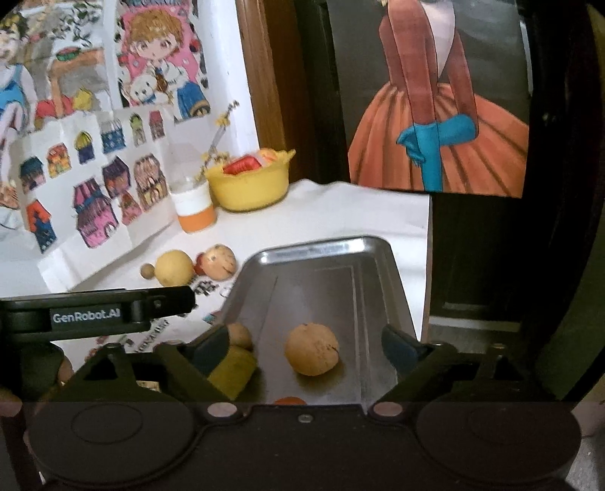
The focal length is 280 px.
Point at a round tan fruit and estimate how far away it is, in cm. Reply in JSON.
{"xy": [311, 348], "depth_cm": 22.2}
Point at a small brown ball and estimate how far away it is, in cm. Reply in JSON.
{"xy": [239, 335], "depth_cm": 26.8}
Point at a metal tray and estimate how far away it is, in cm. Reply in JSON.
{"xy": [373, 272], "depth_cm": 34.5}
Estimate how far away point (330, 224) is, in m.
0.50
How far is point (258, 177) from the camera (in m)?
0.54
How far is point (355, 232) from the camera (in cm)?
46.4
